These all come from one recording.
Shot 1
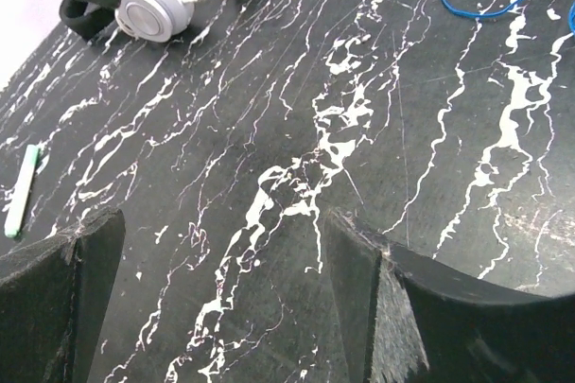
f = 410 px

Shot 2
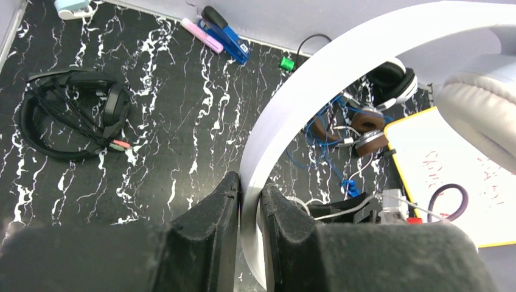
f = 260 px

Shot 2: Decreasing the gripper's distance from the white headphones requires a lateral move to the right.
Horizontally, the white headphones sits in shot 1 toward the left.
